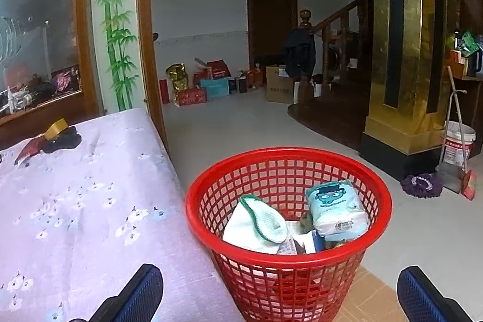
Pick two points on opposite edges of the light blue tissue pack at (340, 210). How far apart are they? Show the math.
Actual size ≈ 5.3 cm
Opposite edges: (310, 218), (362, 205)
Apparent size = √((362 − 310)² + (218 − 205)²) = 54 px
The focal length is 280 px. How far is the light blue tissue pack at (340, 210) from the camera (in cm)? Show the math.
Depth = focal length × actual size / apparent size = 280 × 5.3 / 54 = 27.5 cm
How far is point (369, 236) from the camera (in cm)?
22.2
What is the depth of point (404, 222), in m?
1.501
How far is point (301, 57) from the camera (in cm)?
279.8
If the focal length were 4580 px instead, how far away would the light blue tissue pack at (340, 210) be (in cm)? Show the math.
Depth = focal length × actual size / apparent size = 4580 × 5.3 / 54 = 449.5 cm
